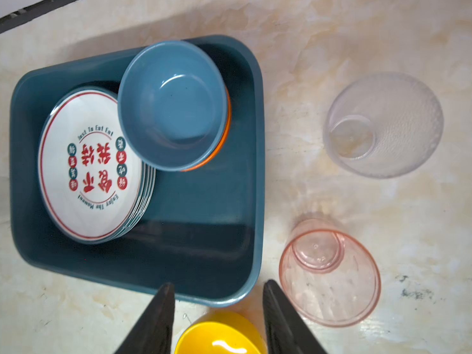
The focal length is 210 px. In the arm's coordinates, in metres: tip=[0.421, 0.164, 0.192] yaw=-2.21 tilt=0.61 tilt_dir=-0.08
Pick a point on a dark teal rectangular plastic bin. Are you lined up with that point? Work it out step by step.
Dark teal rectangular plastic bin: pixel (201, 221)
Where the gripper would land if it went straight down: (255, 234)
Offset right in the picture ~ -0.083 m
Offset up in the picture ~ -0.006 m, ignoring height (the point only appears above the landing spot because of the viewpoint)
Picture right, in the arm's axes = (cos(yaw), sin(yaw)) = (cos(-2.21), sin(-2.21)) = (-0.597, -0.803)
Picture up, in the arm's axes = (-sin(yaw), cos(yaw)) = (0.803, -0.597)
Move = offset right * picture right + offset up * picture up = -0.083 * (-0.597, -0.803) + (-0.006) * (0.803, -0.597) = (0.045, 0.070) m
Target = tip + move = (0.421, 0.164) + (0.045, 0.070) = (0.466, 0.234) m
Distance to move = sqrt(0.045**2 + 0.070**2) = 0.083 m
Lined up (within 0.02 m)? 0.083 >= 0.02, so no
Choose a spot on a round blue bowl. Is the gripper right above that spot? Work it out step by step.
Round blue bowl: pixel (172, 104)
Where the gripper would land if it went straight down: (255, 234)
Offset right in the picture ~ -0.094 m
Offset up in the picture ~ 0.125 m
Picture right, in the arm's axes = (cos(yaw), sin(yaw)) = (cos(-2.21), sin(-2.21)) = (-0.597, -0.803)
Picture up, in the arm's axes = (-sin(yaw), cos(yaw)) = (0.803, -0.597)
Move = offset right * picture right + offset up * picture up = -0.094 * (-0.597, -0.803) + 0.125 * (0.803, -0.597) = (0.156, 0.001) m
Target = tip + move = (0.421, 0.164) + (0.156, 0.001) = (0.577, 0.165) m
Distance to move = sqrt(0.156**2 + 0.001**2) = 0.156 m
Lined up (within 0.02 m)? 0.156 >= 0.02, so no
